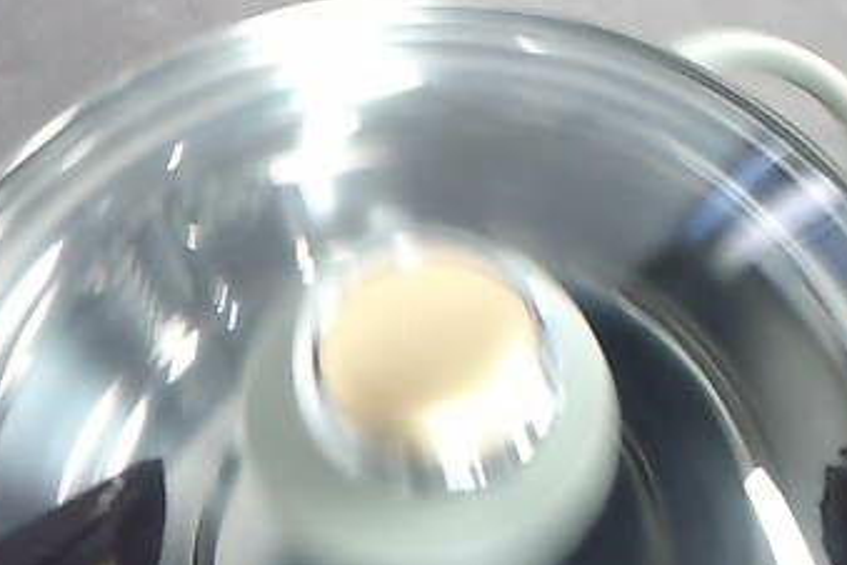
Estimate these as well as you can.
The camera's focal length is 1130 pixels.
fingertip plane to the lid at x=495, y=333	62 mm.
